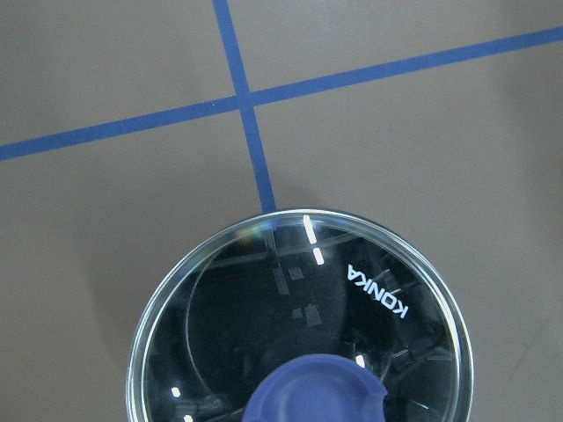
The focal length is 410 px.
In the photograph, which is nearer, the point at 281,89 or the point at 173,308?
the point at 173,308

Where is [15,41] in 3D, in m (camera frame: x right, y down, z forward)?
(-0.182, -0.117, 0.278)

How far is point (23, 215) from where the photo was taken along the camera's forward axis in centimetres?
28.2

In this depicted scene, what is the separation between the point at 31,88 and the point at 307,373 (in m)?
0.264

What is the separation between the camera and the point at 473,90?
0.300 meters

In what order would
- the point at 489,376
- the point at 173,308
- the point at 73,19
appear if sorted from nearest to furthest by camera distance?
1. the point at 173,308
2. the point at 73,19
3. the point at 489,376

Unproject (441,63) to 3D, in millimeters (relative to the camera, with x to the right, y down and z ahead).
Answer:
(117, -109, 298)

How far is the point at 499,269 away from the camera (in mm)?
305

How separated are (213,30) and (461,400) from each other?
10.94 inches

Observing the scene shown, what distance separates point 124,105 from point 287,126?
0.114 meters

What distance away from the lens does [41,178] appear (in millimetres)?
282

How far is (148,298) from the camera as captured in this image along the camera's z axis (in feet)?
0.949

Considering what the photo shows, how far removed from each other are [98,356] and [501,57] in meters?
0.364

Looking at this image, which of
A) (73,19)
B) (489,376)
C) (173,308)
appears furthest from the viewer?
(489,376)

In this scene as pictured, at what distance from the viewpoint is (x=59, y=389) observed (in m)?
0.287

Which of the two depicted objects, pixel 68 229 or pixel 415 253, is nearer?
pixel 415 253

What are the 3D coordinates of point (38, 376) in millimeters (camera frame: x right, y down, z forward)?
(-171, 115, 286)

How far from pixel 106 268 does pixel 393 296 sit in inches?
7.70

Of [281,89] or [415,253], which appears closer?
[415,253]

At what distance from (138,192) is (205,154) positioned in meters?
0.054

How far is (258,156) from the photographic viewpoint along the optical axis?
291mm

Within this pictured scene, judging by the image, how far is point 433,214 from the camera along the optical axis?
0.301 metres

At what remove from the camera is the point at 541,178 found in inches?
12.03
